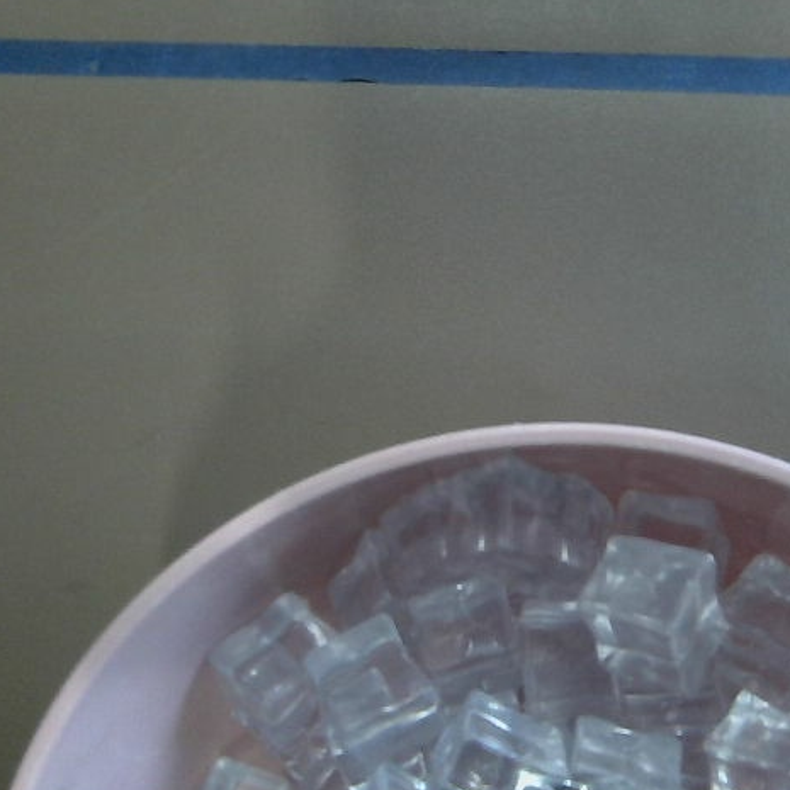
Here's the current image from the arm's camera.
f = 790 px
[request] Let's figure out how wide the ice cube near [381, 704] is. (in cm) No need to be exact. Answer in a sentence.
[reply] I'd estimate 2 centimeters.
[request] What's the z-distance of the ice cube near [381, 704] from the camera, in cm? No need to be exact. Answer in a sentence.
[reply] It's roughly 17 centimeters from the lens.
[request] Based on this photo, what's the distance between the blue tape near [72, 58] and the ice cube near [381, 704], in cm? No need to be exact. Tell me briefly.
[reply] Roughly 20 centimeters.
